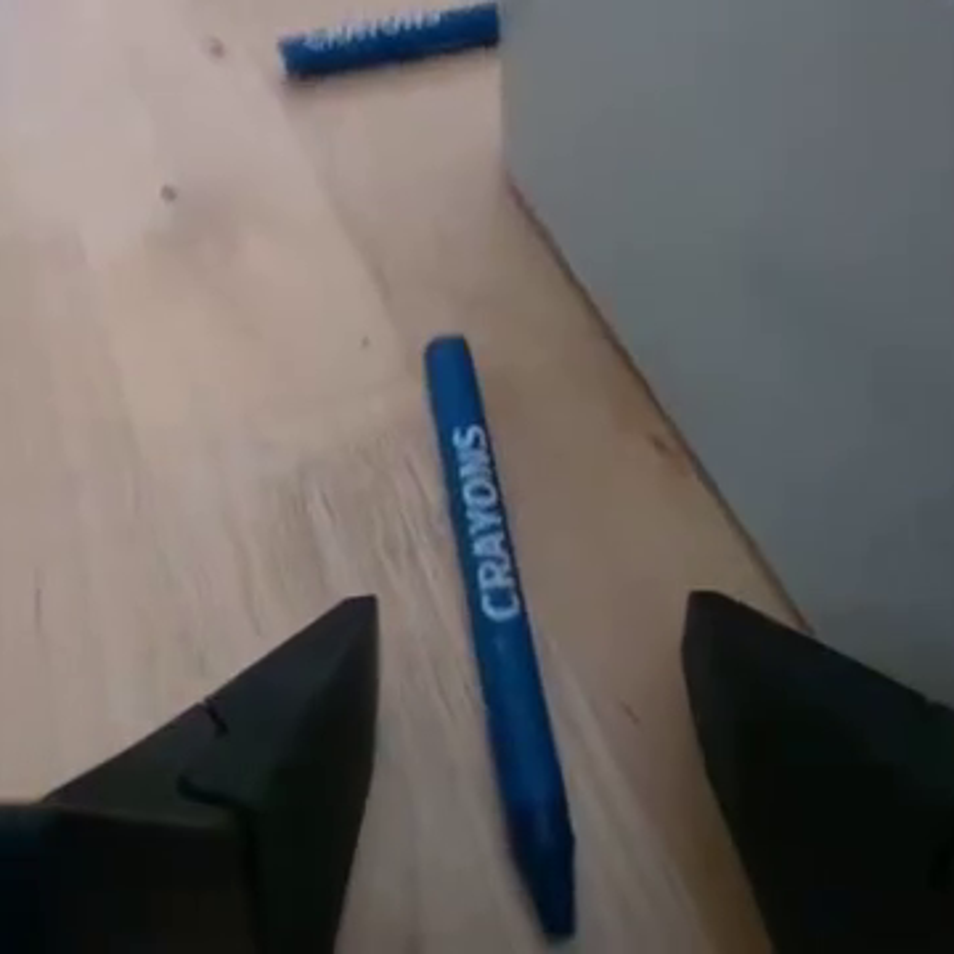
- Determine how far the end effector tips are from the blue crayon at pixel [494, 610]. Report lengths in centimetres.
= 1.1
